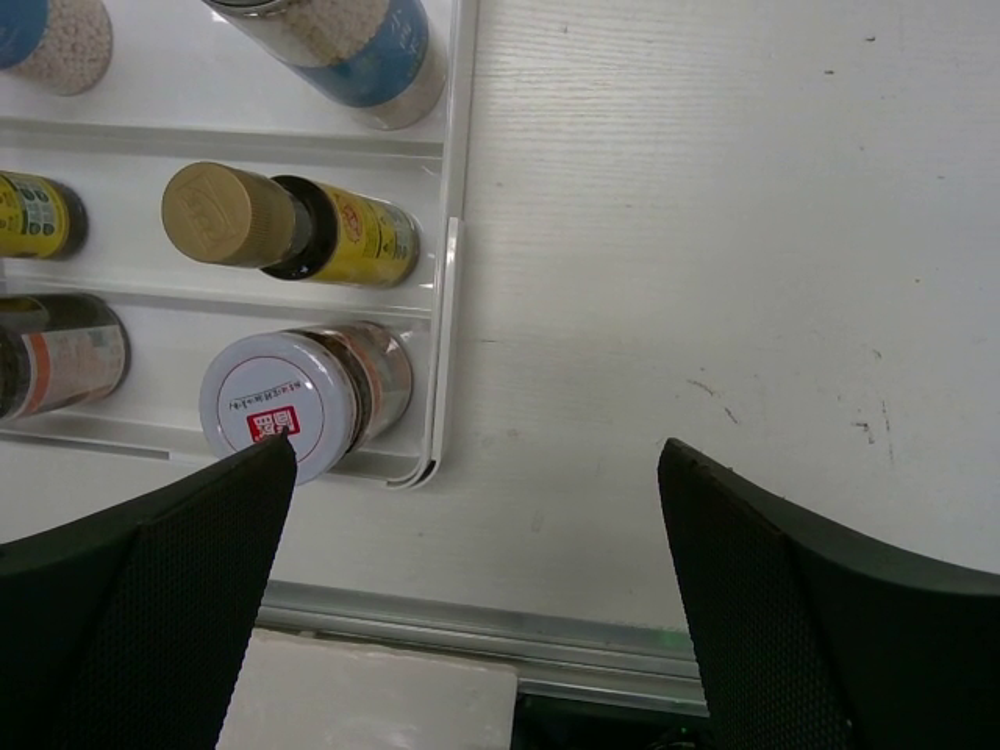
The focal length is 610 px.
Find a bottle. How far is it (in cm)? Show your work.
Position in the image: (292, 227)
Edges: (281, 279), (298, 178)
Size in pixels = √((298 − 281)² + (279 − 178)²) = 102 px
Real size ≈ 3.4 cm
Depth = focal length × real size / size in pixels = 610 × 3.4 / 102 = 20.3 cm
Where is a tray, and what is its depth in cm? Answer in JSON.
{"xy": [178, 100], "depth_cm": 31.8}
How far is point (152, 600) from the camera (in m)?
0.089
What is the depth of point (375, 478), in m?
0.302
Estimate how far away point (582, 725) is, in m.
0.360
